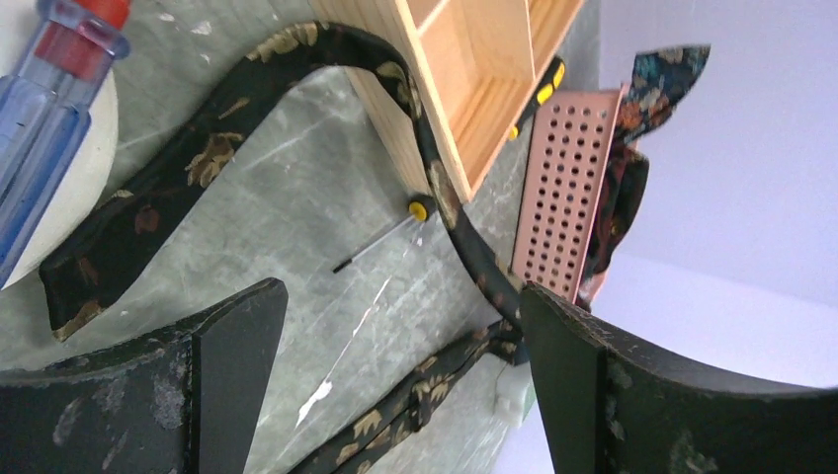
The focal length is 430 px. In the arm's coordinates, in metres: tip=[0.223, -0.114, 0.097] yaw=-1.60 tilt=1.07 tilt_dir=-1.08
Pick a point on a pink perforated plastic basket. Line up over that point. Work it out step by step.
Pink perforated plastic basket: pixel (577, 116)
Spot straight below the gripper: (239, 232)
Gap right in the picture: about 0.352 m
Gap up in the picture: about 0.013 m
Picture right, in the arm's axes = (cos(yaw), sin(yaw)) = (cos(-1.60), sin(-1.60)) = (-0.029, -1.000)
Picture up, in the arm's axes = (-sin(yaw), cos(yaw)) = (1.000, -0.029)
Move = gap right * picture right + gap up * picture up = 0.352 * (-0.029, -1.000) + 0.013 * (1.000, -0.029) = (0.003, -0.352) m
Goal = tip + move = (0.223, -0.114) + (0.003, -0.352) = (0.226, -0.466) m
Length of the move = sqrt(0.003^2 + (-0.352)^2) = 0.352 m
Lined up to begin with (within 0.02 m)? 0.352 >= 0.02, so no
